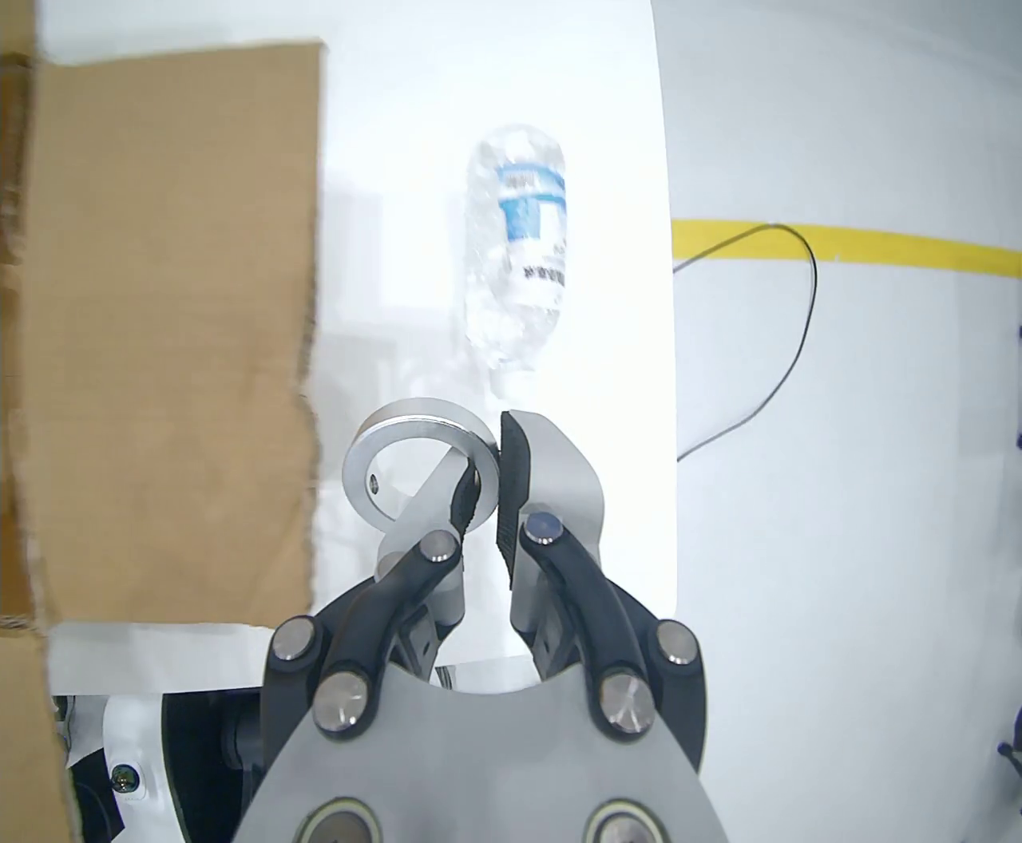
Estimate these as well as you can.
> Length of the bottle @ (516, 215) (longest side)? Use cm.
18 cm or so.
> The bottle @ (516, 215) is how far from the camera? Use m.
0.25 m, roughly.
